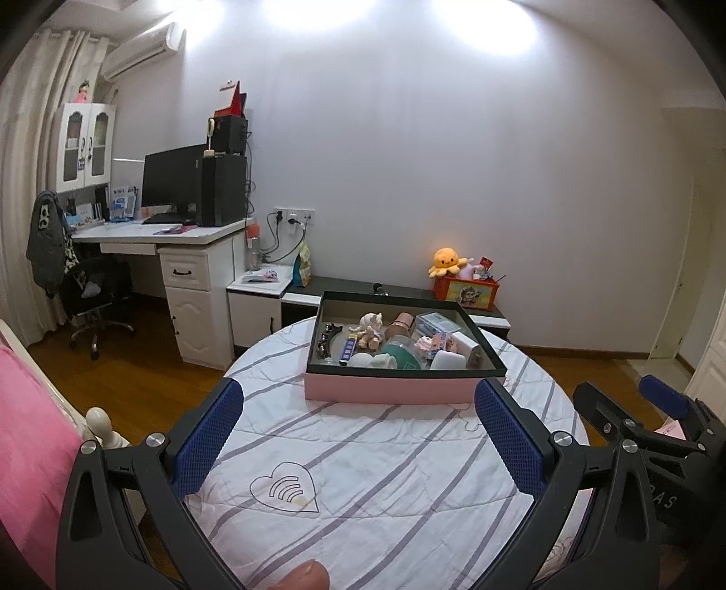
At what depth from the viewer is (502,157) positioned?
1315 mm

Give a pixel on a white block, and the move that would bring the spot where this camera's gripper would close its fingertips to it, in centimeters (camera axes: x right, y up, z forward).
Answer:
[447,361], offset (13.2, -5.6, 25.0)

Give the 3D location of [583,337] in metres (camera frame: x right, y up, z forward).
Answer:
(1.850, -0.321, 1.699)

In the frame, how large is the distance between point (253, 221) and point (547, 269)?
1.89 meters

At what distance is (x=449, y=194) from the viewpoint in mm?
1439

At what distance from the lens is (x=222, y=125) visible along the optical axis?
109.7 cm

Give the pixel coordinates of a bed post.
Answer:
[99,420]

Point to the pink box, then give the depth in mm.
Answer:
[386, 390], 351 mm

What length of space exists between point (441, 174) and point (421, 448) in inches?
57.57

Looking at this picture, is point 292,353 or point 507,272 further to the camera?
point 507,272

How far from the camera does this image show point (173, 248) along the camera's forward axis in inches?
42.92

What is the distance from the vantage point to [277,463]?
25.2 centimetres

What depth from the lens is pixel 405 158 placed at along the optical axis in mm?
1382

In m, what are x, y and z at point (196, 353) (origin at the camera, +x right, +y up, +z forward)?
(-0.874, -0.301, 1.337)

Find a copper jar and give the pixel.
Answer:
(402, 323)

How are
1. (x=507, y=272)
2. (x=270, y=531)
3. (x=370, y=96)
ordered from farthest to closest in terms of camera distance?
1. (x=507, y=272)
2. (x=370, y=96)
3. (x=270, y=531)

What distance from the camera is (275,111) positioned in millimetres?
1310

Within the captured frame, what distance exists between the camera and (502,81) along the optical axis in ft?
3.67

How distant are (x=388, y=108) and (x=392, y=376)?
1481 mm

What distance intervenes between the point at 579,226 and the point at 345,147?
160.1cm

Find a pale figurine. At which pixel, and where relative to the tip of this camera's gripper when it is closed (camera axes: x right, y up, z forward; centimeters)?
[372, 329], offset (2.9, -2.0, 35.3)
